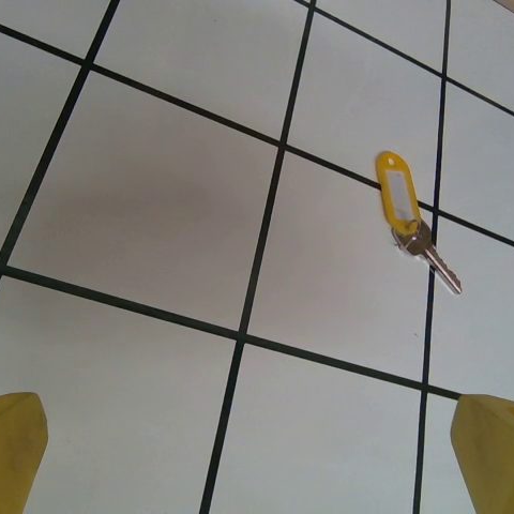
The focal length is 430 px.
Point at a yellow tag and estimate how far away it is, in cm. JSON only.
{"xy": [401, 206], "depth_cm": 23.4}
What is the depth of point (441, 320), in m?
0.225
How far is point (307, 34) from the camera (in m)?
0.245
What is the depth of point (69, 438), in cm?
15.3
